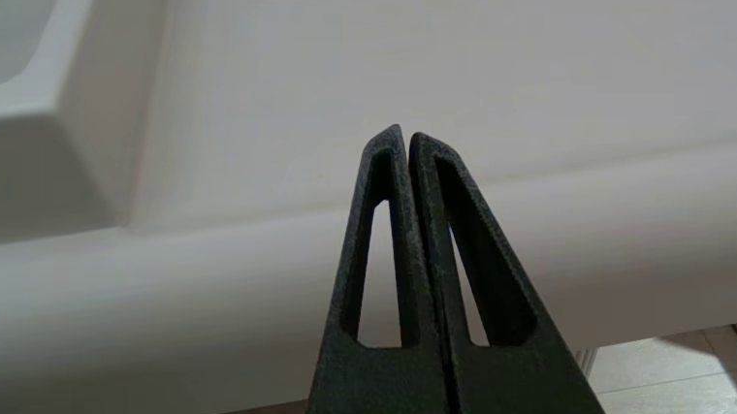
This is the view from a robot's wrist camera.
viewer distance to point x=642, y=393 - 101.1 cm
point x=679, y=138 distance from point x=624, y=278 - 6.3 cm
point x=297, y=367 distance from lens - 21.5 cm
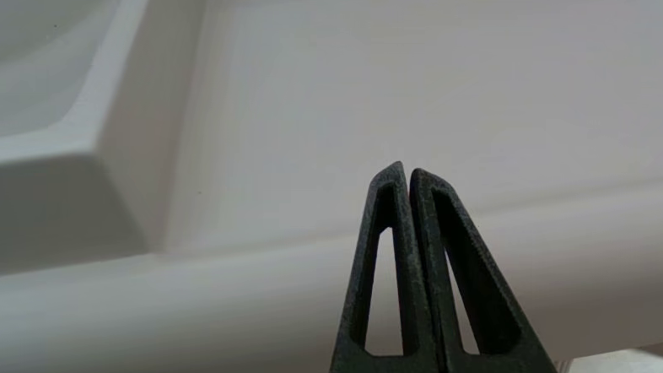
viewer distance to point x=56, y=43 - 45.7 cm
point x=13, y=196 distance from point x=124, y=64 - 7.1 cm
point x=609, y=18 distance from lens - 31.8 cm
